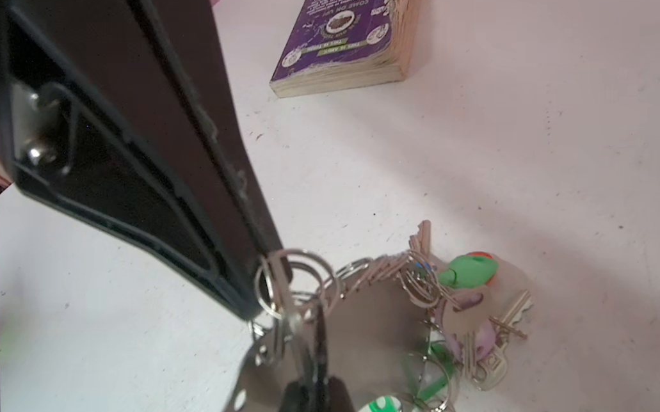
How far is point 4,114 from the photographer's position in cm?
9.8

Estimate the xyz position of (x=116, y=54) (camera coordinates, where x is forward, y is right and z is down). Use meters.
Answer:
(0.085, -0.045, -0.030)

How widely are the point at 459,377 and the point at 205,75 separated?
0.639ft

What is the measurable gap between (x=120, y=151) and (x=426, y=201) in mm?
228

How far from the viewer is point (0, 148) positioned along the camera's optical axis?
0.355 feet

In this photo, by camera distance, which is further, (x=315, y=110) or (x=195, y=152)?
(x=315, y=110)

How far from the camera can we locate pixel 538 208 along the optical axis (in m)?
0.26

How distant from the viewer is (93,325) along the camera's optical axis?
0.35 meters

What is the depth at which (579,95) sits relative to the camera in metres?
0.29

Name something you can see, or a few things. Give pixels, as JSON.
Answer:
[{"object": "keyring", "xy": [420, 285]}, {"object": "small split ring", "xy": [283, 281]}]

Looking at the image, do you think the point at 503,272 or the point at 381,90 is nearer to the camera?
the point at 503,272

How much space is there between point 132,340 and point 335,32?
298mm

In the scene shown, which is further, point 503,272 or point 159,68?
point 503,272

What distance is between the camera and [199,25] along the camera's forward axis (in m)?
0.10

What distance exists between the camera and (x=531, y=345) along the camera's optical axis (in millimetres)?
224

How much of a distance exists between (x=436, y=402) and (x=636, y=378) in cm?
8.7

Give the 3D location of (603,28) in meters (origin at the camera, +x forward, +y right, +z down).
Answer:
(0.307, 0.195, -0.120)

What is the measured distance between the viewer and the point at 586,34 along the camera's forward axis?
310 mm
